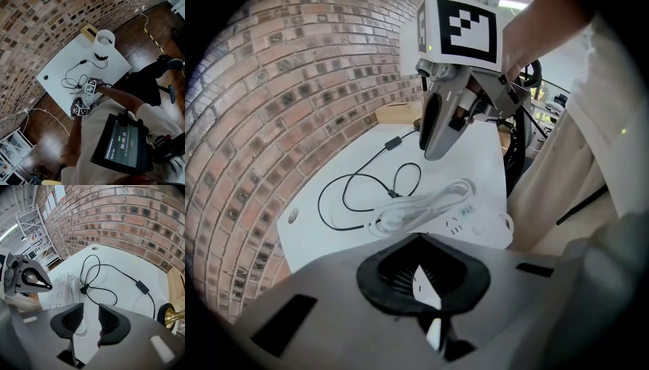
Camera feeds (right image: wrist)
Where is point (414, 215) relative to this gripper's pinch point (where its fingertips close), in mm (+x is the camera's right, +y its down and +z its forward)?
(-13, 4, 64)

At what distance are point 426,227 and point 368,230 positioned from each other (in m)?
0.087

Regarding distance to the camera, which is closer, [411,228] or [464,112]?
[464,112]

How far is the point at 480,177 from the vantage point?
0.237 metres

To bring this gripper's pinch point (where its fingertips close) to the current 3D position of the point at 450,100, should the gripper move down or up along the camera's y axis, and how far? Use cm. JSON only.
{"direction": "up", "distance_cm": 14.2}

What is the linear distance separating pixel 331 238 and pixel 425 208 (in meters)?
0.208

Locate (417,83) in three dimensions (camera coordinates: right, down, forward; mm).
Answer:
(-9, -835, 751)

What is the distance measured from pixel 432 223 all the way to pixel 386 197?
0.124 meters

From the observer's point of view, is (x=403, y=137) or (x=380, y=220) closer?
(x=380, y=220)

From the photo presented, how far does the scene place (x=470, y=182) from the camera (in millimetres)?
227

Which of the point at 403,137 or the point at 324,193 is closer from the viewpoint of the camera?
the point at 324,193

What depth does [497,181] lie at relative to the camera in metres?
0.223

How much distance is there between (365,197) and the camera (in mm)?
239

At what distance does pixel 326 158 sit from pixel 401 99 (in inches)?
25.12

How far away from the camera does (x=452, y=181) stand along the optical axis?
0.737 ft

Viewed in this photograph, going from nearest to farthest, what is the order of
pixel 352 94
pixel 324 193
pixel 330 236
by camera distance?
pixel 330 236 < pixel 324 193 < pixel 352 94

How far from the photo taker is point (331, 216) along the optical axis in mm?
214

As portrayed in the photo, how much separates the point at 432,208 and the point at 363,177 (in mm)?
211

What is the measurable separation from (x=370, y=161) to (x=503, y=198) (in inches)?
14.46

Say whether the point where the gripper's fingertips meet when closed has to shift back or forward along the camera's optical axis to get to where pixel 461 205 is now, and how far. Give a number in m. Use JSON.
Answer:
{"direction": "forward", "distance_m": 0.051}

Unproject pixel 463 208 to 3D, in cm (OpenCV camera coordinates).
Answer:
(7.1, 4.1, 15.8)

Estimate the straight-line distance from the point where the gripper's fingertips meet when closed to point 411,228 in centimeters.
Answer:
5.6

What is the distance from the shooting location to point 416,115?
1.549ft

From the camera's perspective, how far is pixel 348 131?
429 mm

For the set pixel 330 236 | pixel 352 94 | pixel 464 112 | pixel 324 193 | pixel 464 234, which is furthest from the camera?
pixel 352 94

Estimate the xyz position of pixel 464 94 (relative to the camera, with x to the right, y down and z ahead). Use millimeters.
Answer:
(50, -93, 93)

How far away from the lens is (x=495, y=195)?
0.201 m
